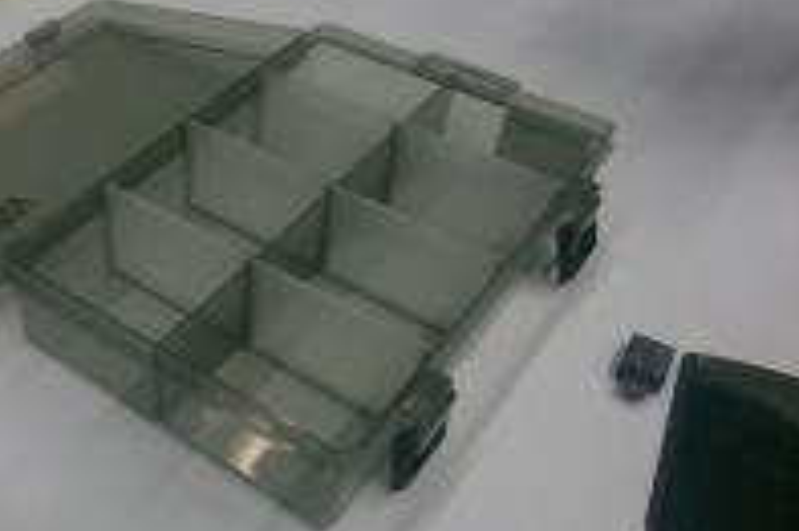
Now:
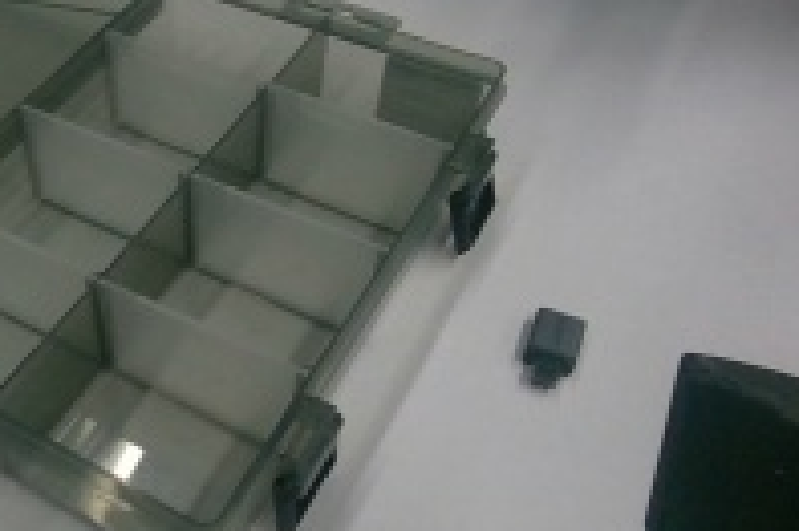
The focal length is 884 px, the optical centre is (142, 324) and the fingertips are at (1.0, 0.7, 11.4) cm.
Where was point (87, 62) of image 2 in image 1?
[241, 93]
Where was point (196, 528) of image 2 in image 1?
[334, 456]
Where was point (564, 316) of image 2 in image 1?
[655, 343]
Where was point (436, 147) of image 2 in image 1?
[548, 184]
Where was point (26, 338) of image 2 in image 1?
[174, 313]
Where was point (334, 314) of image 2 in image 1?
[445, 320]
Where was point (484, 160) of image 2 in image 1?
[590, 202]
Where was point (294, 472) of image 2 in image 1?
[414, 430]
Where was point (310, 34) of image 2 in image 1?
[438, 87]
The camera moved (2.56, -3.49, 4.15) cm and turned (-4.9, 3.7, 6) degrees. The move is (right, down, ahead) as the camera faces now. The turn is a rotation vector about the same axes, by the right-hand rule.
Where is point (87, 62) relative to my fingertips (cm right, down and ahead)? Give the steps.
Same point in image 1: (241, 93)
Lens distortion: small
Corrected for the turn = (241, 93) rotated by (4.9, -3.7, -6) degrees = (156, 5)
Parallax in x = 156 - 87 = 69 px
Pixels from centre = 156 - 142 = 14 px
Depth = (focal length * move right - pixels from centre * move ahead) / parallax = (884 * 2.56 - 14 * 4.15) / 69 = (2263.04 - 58.1) / 69 = 2204.94 / 69 = 32.0 cm
Right of the camera = (x - centre x) * depth / focal length = (87 - 142) * 32.0 / 884 = -2.0 cm
Down from the camera = (y - centre y) * depth / focal length = (62 - 324) * 32.0 / 884 = -9.5 cm
From the fingertips = (right, down, depth) - fingertips = (-2.0, -9.5, 32.0) - (1.0, 0.7, 11.4) = (-3.0, -10.2, 20.6) cm
If I closed now, would that point be between the fingertips? no
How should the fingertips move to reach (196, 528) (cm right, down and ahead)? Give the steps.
Same point in image 1: (334, 456)
Lens distortion: small
Corrected for the turn = (334, 456) rotated by (4.9, -3.7, -6) degrees = (282, 361)
Parallax in y = 361 - 528 = -167 px
Pixels from centre = 361 - 324 = 37 px
Depth = (focal length * move down - pixels from centre * move ahead) / parallax = (884 * (-3.49) - 37 * 4.15) / (-167) = (-3085.16 - 153.55) / (-167) = -3238.71 / (-167) = 19.4 cm
Right of the camera = (x - centre x) * depth / focal length = (196 - 142) * 19.4 / 884 = 1.2 cm
Down from the camera = (y - centre y) * depth / focal length = (528 - 324) * 19.4 / 884 = 4.5 cm
From the fingertips = (right, down, depth) - fingertips = (1.2, 4.5, 19.4) - (1.0, 0.7, 11.4) = (0.2, 3.8, 8.0) cm
If I closed now, would that point be between the fingertips? no
